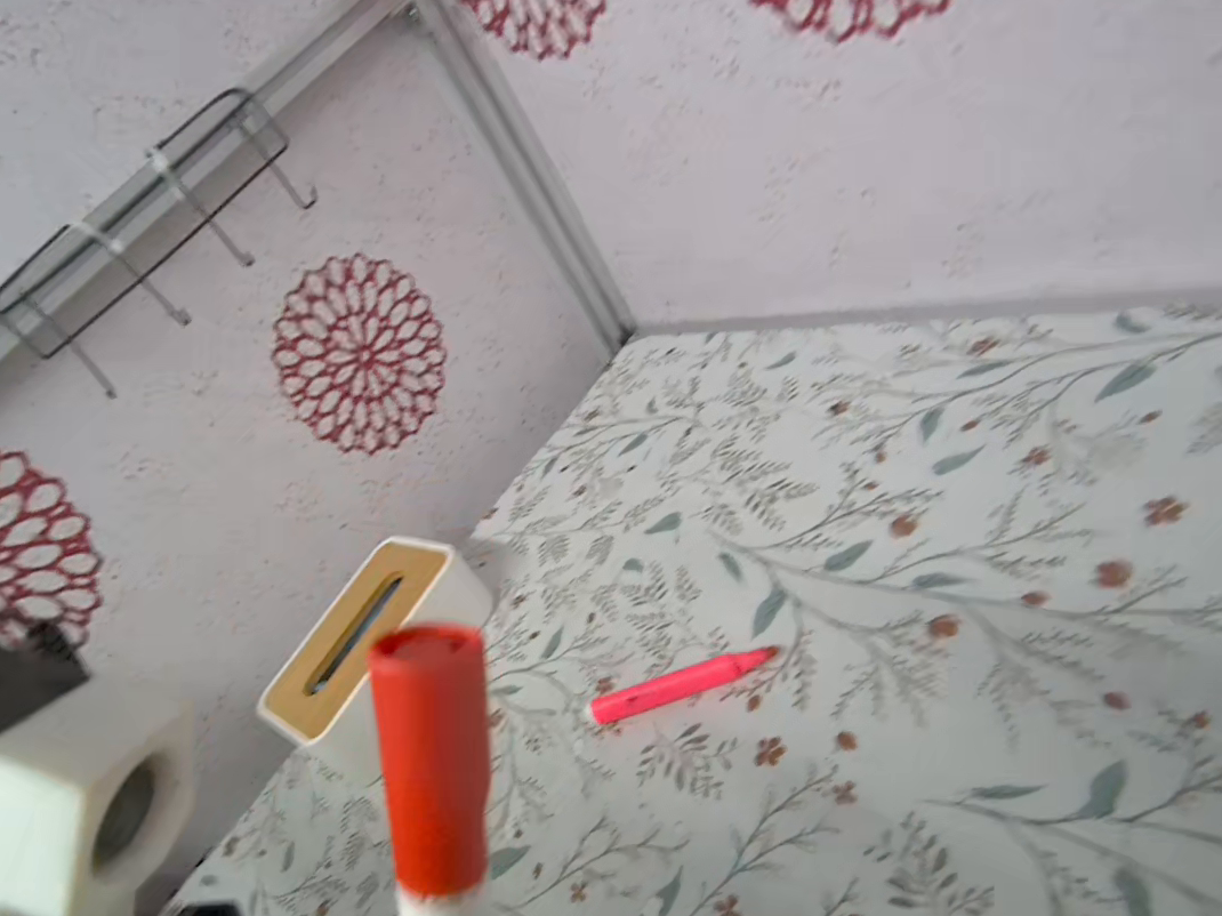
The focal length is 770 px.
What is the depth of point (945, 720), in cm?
35.9
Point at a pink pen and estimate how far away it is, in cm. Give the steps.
Location: (684, 687)
Edges: (593, 716), (778, 650)
Apparent size = √((778 − 593)² + (716 − 650)²) = 196 px
Real size ≈ 11.6 cm
Depth = focal length × real size / apparent size = 770 × 11.6 / 196 = 45.6 cm
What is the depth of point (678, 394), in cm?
67.6
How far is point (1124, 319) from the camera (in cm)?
44.7
